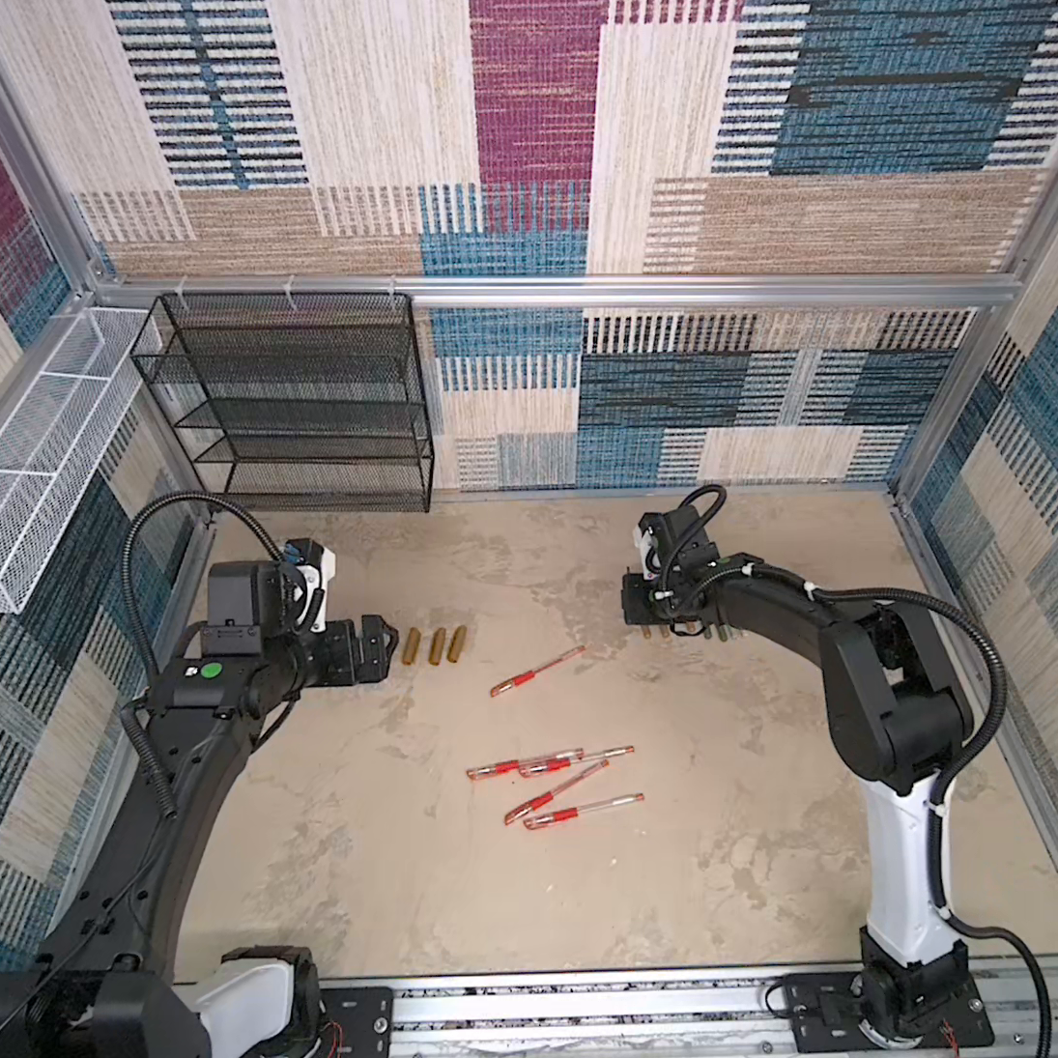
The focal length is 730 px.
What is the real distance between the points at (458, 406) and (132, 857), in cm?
82.3
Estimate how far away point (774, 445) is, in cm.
120.8
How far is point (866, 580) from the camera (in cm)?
111.5
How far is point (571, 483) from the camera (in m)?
1.25
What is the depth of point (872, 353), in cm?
107.2
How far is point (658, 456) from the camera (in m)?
1.22
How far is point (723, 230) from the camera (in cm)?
92.1
